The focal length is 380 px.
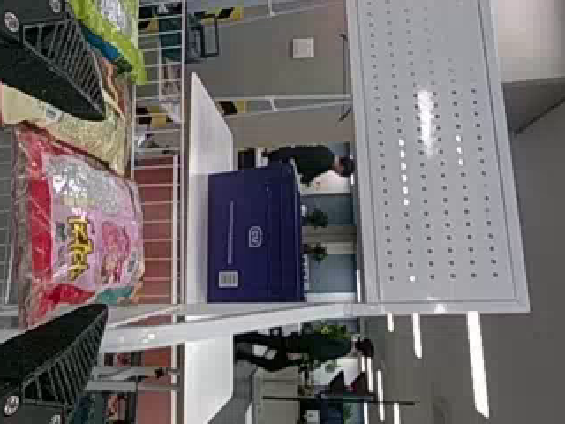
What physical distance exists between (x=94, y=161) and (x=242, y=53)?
2.201 m

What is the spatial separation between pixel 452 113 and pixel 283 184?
2.880 ft

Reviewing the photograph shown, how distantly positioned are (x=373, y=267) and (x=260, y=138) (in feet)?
8.302

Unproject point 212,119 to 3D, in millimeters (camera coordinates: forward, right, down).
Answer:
(1548, -287, -379)

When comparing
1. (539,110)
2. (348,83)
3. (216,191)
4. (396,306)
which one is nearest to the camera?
(396,306)

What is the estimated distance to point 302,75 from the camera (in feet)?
7.683

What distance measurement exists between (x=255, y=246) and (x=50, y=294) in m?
1.025

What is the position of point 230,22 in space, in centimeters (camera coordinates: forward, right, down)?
(242.7, -33.8, -121.9)

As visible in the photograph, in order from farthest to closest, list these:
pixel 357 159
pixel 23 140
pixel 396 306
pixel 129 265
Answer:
pixel 357 159 > pixel 396 306 > pixel 129 265 > pixel 23 140

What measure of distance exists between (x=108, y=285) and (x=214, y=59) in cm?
227.3

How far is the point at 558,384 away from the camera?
2.523m

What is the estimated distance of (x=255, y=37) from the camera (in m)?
2.402

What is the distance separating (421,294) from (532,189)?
275.2 centimetres

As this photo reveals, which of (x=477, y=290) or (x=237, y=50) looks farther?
(x=237, y=50)

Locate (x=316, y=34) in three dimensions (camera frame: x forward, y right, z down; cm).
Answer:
(235.6, 20.6, -108.9)

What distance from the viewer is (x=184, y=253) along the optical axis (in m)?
1.220

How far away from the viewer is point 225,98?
7.714ft

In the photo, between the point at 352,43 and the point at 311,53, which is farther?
the point at 311,53

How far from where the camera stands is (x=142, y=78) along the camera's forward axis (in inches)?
22.02

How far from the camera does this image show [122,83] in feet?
1.725

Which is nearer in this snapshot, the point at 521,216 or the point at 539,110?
the point at 539,110

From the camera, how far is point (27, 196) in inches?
12.08

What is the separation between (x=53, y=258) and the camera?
0.323 m
